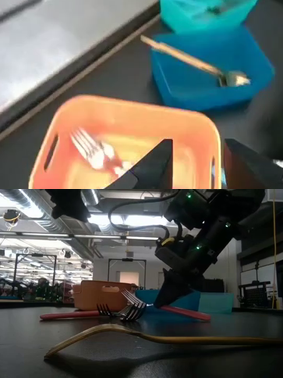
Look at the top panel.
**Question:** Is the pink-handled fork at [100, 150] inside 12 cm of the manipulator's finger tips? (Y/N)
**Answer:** N.

